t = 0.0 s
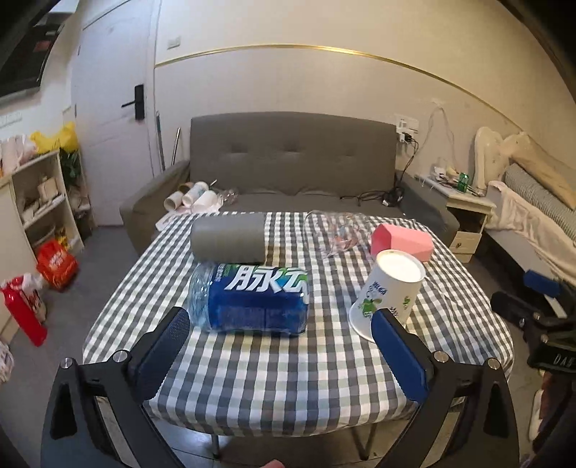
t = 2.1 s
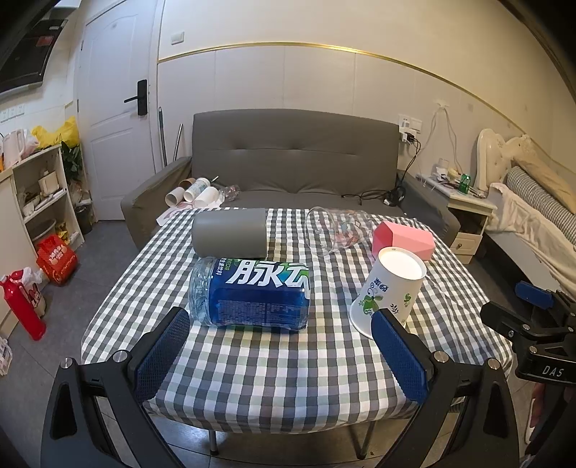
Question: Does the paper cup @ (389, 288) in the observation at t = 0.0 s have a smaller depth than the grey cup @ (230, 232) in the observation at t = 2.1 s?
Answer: yes

